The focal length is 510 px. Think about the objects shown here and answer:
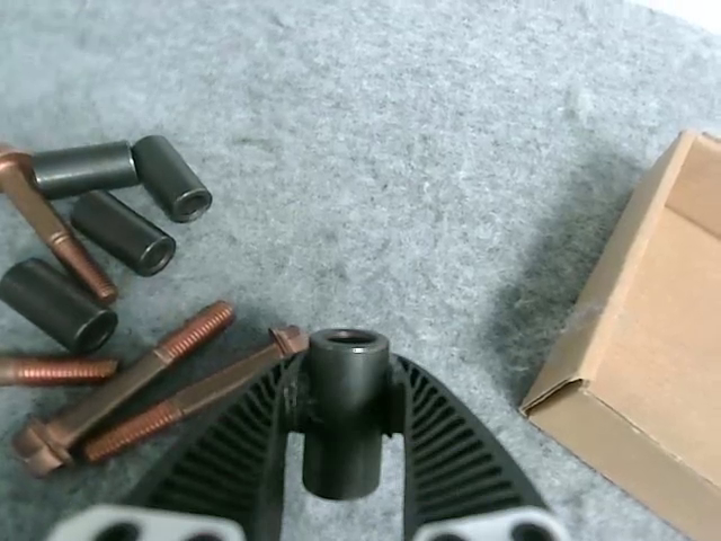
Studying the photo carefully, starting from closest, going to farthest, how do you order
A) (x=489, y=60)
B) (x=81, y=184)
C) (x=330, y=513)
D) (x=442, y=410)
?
(x=442, y=410) < (x=330, y=513) < (x=81, y=184) < (x=489, y=60)

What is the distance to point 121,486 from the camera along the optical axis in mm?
146

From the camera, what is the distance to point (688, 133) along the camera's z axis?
22.2cm

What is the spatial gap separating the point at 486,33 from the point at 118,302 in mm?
251

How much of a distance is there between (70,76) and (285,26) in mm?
107

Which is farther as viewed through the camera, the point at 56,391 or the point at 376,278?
the point at 376,278

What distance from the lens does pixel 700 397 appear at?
0.651ft

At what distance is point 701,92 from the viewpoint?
0.32 m

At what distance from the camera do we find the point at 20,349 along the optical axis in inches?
6.34

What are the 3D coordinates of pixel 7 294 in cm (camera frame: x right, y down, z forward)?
(-11.4, 0.8, 15.8)

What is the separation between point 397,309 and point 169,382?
3.27 inches

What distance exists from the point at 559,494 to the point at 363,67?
8.40 inches

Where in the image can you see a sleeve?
(341,417)

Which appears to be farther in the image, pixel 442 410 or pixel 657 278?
pixel 657 278

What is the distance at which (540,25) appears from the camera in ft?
1.05

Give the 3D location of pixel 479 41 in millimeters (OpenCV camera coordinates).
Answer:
(62, -133, 297)

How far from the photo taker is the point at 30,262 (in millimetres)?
163

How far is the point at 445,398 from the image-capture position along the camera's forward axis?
0.348ft
